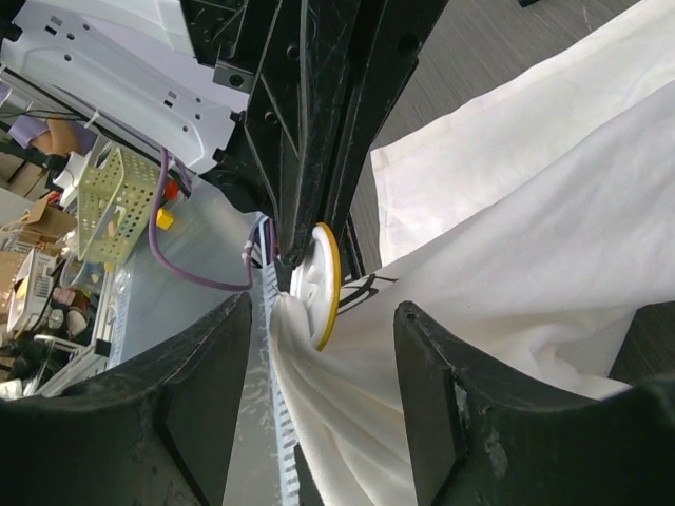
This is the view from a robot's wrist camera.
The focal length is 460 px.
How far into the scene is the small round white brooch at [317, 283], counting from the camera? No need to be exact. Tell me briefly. Looking through the camera, the small round white brooch at [317, 283] is about 0.14 m away.
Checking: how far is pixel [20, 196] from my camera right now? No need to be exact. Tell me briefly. The distance between the lens and pixel [20, 196] is 3.86 m.
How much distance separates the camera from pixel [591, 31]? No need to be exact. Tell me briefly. Pixel [591, 31] appears at a camera distance of 0.42 m.
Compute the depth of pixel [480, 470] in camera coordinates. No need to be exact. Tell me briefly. Measured from the camera, pixel [480, 470] is 0.07 m away.
